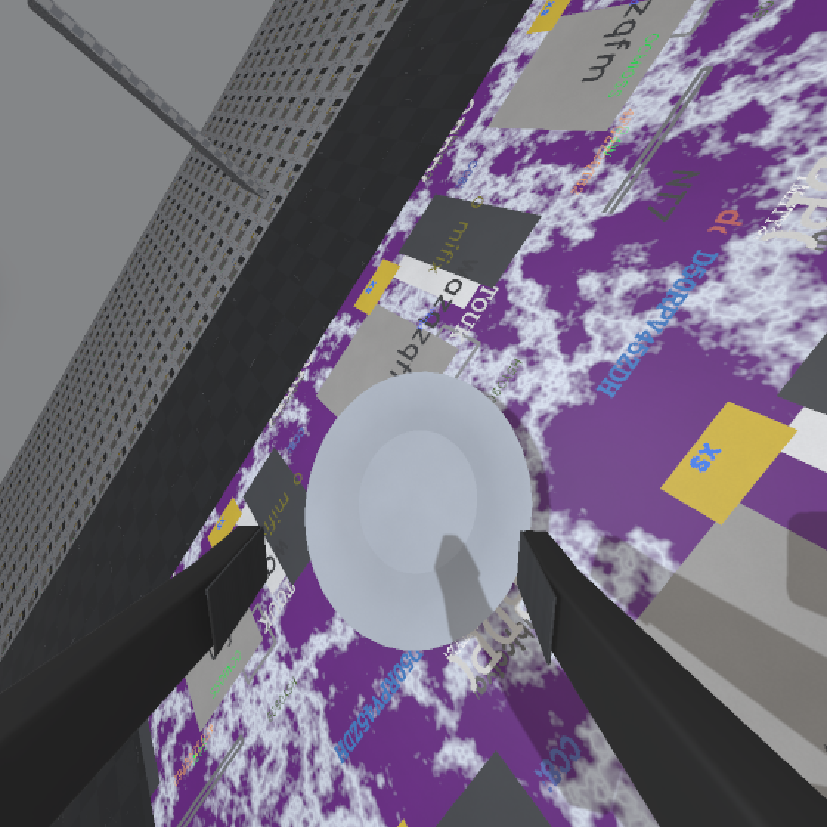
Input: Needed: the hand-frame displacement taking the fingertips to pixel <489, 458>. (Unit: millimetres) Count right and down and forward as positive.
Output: +43, -6, +74
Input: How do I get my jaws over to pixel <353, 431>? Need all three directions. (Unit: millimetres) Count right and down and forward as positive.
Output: -36, -6, +125
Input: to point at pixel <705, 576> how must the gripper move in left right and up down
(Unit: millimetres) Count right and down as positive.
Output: +116, +23
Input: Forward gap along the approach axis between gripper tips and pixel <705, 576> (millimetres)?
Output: 24
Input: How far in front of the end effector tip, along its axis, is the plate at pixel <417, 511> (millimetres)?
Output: 88
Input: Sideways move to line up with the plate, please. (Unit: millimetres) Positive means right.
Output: +6
